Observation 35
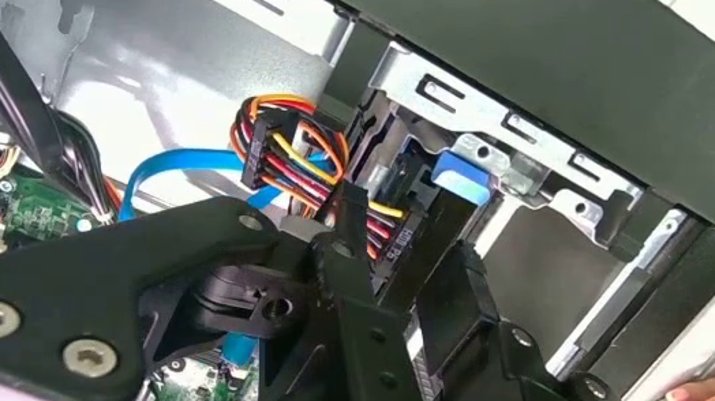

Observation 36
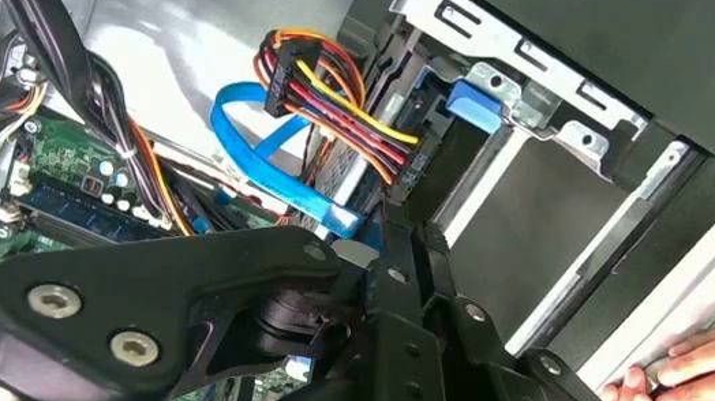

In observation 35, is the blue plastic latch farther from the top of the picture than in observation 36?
yes
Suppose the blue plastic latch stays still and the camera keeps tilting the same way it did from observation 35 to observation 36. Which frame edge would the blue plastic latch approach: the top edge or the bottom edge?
the top edge
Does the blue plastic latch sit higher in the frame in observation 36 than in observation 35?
yes
